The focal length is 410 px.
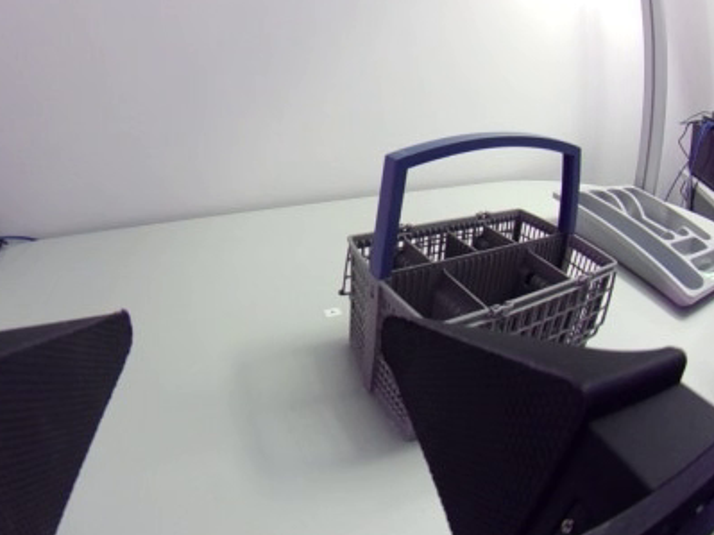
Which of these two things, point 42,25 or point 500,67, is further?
point 500,67

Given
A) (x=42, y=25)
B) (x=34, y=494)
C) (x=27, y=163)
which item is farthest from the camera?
(x=27, y=163)

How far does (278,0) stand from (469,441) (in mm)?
763

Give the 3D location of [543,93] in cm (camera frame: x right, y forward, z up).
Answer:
(52.2, 93.5, 43.1)

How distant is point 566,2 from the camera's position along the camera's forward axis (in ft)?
2.78

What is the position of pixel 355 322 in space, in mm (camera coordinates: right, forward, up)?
(-1, 367, -50)

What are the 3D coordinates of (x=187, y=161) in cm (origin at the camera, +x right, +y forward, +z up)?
(-31.2, 68.6, 19.6)

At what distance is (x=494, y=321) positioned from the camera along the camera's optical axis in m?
0.25

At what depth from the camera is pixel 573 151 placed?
1.015 ft

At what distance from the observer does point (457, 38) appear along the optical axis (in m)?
0.78

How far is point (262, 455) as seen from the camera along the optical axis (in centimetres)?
28.6

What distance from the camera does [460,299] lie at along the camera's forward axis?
297mm

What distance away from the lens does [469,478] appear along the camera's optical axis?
7.3cm

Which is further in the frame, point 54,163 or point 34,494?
point 54,163

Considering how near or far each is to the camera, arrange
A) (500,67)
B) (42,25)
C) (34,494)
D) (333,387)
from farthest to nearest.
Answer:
(500,67)
(42,25)
(333,387)
(34,494)

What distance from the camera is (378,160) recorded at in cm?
83.5

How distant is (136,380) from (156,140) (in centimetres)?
48.6

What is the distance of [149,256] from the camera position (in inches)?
22.58

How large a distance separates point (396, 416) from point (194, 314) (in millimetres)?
269

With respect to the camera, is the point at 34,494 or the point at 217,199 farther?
the point at 217,199

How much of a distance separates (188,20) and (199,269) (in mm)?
444

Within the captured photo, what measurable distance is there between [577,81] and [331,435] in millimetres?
1142

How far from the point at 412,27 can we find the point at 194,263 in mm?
635
